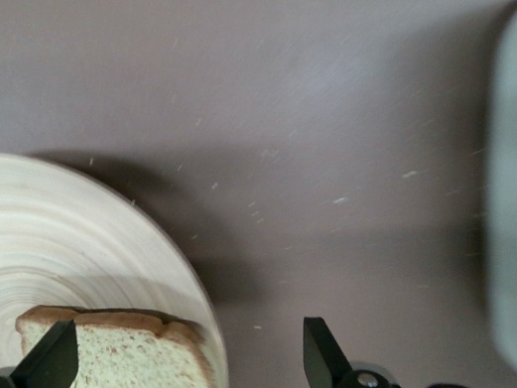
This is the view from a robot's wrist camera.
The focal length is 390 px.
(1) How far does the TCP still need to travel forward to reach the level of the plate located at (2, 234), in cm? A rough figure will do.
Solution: about 11 cm
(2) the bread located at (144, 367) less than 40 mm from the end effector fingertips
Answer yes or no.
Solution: no
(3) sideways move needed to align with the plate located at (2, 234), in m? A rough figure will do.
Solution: 0.14 m to the left
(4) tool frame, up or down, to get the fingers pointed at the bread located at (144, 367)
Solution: down
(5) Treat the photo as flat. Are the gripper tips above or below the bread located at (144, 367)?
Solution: above
